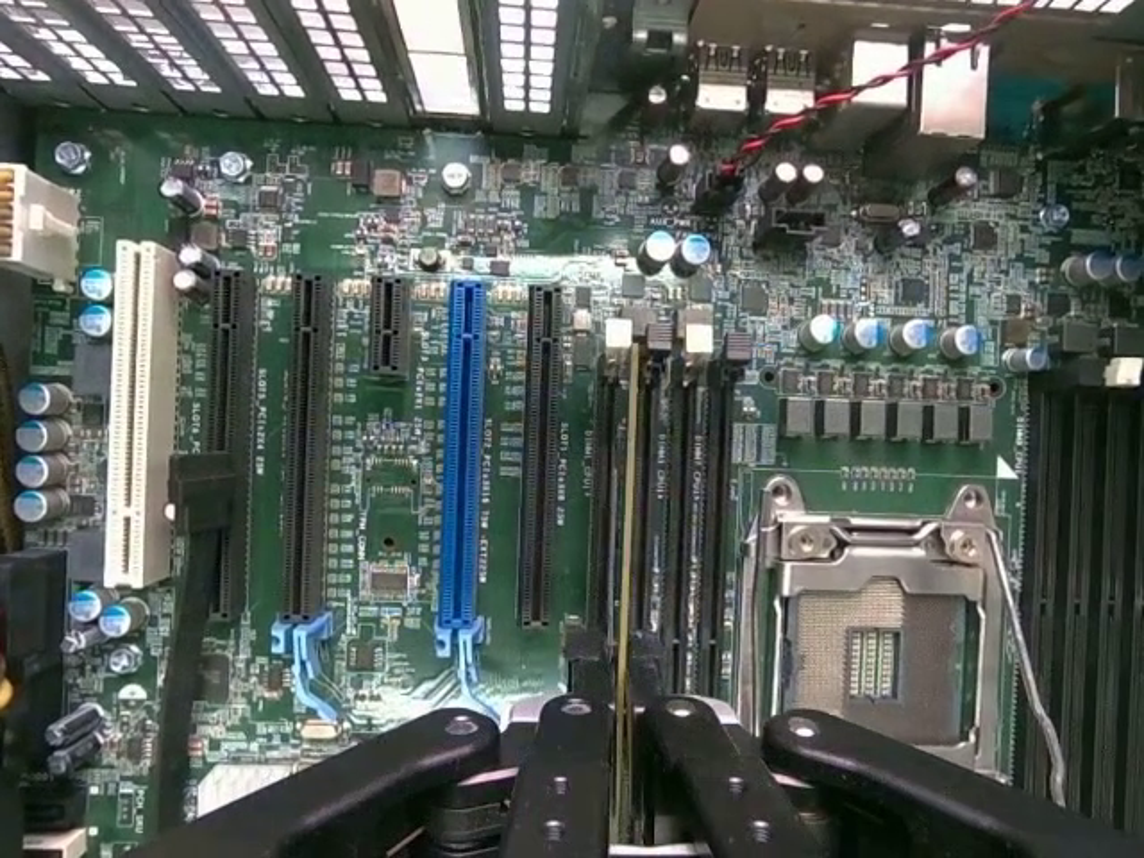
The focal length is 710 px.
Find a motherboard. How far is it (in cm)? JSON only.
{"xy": [522, 403], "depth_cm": 19.2}
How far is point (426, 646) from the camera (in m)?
0.191
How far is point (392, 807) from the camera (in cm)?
8.7
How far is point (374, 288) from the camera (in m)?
0.179
